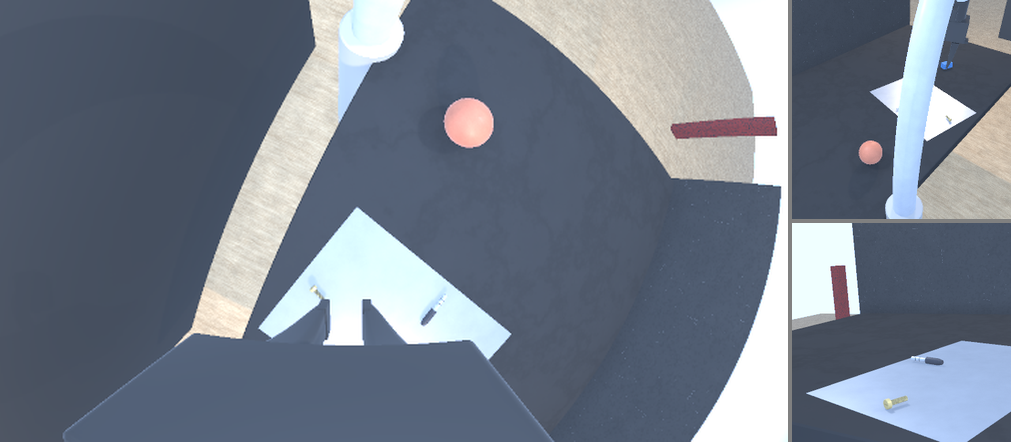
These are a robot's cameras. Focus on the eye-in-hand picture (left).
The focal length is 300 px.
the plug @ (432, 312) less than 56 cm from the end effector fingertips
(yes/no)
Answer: Yes.
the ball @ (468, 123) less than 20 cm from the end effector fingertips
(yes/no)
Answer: No.
